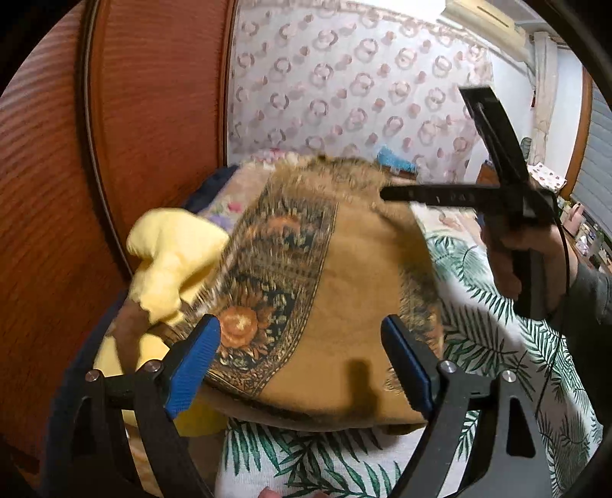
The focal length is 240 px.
depth to the spot at pixel <414, 205>	1.002 metres
viewer distance to the spot at pixel <135, 319>	0.219 metres
the spot at pixel <431, 101> depth	1.373 metres
nearest pick (the spot at pixel <100, 206>, the spot at pixel <170, 112>)	the spot at pixel <100, 206>
